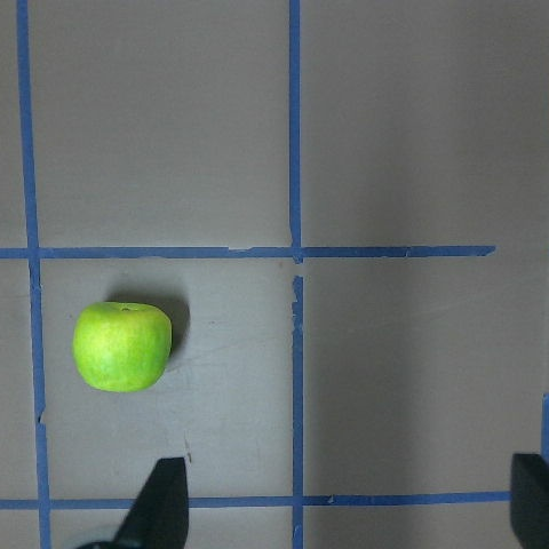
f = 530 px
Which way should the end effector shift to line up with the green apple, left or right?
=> Left.
